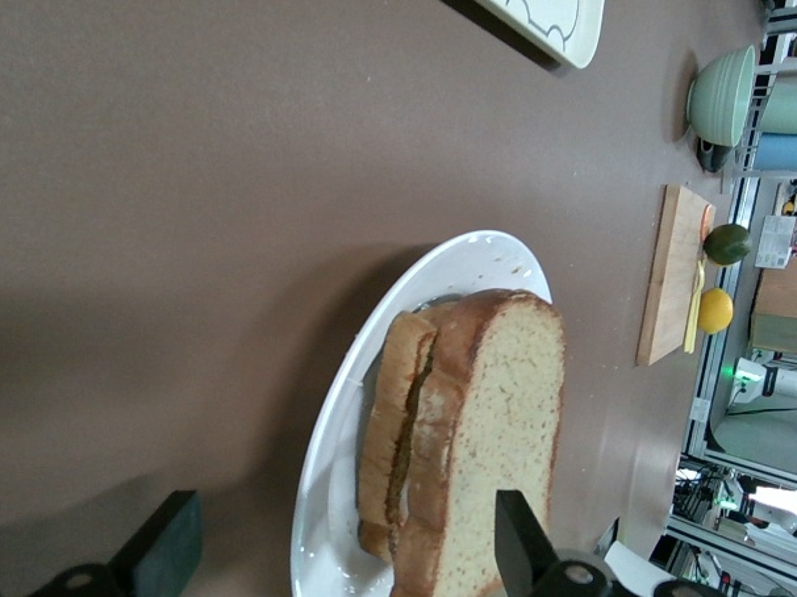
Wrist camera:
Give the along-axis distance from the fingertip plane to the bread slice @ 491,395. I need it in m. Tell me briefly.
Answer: Roughly 0.044 m.
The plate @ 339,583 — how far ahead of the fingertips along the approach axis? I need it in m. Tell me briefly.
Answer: Around 0.058 m to go.
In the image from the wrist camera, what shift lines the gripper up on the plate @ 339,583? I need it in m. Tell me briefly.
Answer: 0.008 m left and 0.066 m down, then it's aligned.
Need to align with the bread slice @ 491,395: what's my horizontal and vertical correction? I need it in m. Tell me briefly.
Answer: Correction is 0.055 m right and 0.024 m up.
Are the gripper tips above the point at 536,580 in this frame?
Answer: Yes.
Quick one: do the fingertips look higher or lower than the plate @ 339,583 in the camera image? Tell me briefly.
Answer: In the camera image, the fingertips appear higher than the plate @ 339,583.
